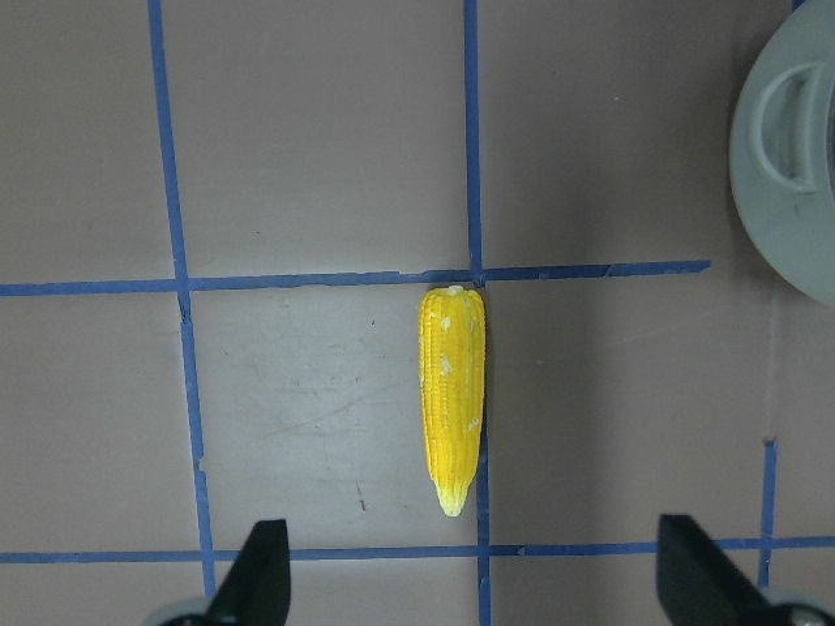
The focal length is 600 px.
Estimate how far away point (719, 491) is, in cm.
50.5
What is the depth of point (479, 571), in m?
0.522
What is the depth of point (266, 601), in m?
0.126
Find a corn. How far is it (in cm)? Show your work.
Position in the image: (450, 320)
Edge pixels: (452, 287), (452, 515)
Size in pixels = 515 - 287 = 228 px
Physical size ≈ 17.7 cm
Depth = focal length · physical size / size in pixels = 600 · 17.7 / 228 = 46.6 cm
